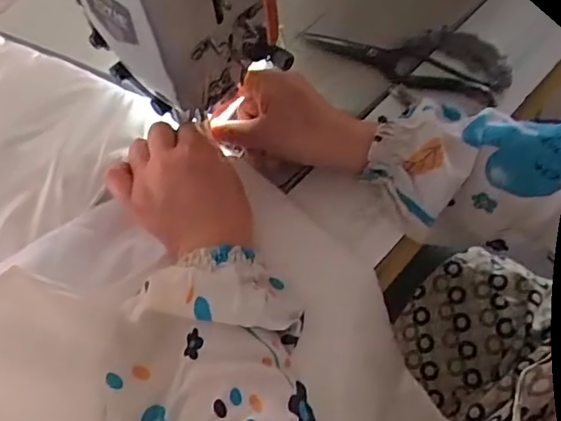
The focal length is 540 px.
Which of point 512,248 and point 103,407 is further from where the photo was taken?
point 512,248

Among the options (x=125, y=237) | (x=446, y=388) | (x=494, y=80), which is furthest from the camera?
(x=446, y=388)

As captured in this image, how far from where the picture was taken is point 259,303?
0.36m

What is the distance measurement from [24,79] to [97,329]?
266 mm

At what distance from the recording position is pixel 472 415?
0.51 metres

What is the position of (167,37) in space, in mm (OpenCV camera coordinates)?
(-69, -105, 326)

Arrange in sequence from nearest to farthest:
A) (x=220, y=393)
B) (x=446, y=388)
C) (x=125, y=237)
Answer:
(x=220, y=393) < (x=125, y=237) < (x=446, y=388)

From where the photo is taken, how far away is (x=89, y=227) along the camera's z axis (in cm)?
42.5

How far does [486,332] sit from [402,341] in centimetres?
8.7

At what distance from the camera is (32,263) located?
0.40 m

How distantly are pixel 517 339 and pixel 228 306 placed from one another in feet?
1.10

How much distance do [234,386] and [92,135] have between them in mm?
256

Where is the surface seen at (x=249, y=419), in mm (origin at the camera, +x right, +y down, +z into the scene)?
(-19, 125, 319)

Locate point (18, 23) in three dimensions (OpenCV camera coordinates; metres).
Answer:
(-0.277, -0.198, 0.566)

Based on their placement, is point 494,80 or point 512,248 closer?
point 512,248

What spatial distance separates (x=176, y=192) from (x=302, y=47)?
0.737 ft

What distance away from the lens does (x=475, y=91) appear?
19.41 inches

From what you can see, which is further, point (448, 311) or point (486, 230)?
point (448, 311)

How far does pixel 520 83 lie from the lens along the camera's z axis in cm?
49.2

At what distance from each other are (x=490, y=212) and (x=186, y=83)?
253 mm

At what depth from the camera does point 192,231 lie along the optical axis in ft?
1.28

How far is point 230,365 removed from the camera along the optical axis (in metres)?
0.34

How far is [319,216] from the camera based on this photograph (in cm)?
44.9
